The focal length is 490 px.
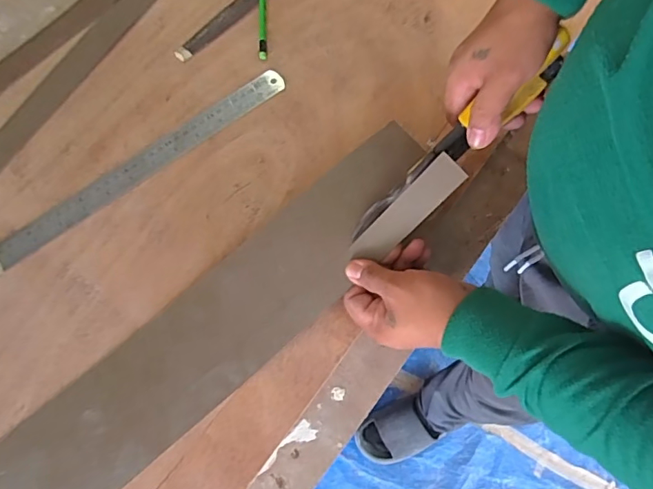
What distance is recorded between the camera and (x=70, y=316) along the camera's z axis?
46.1 cm

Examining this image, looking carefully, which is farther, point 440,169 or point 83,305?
point 83,305

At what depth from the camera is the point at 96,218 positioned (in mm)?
484

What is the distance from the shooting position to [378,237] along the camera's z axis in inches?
17.16

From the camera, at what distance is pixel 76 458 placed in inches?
16.74

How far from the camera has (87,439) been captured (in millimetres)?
429

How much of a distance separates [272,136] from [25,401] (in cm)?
32.4

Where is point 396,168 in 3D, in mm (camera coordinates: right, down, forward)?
(67, -72, 465)

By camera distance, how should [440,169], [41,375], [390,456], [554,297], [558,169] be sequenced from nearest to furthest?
1. [558,169]
2. [440,169]
3. [41,375]
4. [554,297]
5. [390,456]

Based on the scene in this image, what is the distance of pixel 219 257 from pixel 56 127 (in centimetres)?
21.7

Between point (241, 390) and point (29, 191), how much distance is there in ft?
0.927

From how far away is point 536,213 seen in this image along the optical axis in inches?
14.72

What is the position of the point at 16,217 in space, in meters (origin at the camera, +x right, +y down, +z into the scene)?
(-0.292, -0.025, 0.486)

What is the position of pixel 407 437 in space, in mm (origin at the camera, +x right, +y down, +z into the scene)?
(180, 424, 1080)

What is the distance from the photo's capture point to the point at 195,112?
51.6 centimetres

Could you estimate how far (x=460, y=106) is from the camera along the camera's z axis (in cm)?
42.2

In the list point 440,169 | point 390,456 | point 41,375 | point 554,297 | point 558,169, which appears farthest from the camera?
point 390,456

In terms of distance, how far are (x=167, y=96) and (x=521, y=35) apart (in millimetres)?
349

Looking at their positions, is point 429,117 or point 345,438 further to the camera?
point 429,117

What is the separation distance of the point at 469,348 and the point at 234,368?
0.205m

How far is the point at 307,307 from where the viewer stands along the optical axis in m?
0.448

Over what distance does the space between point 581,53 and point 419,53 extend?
10.27 inches

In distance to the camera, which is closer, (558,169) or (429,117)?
(558,169)
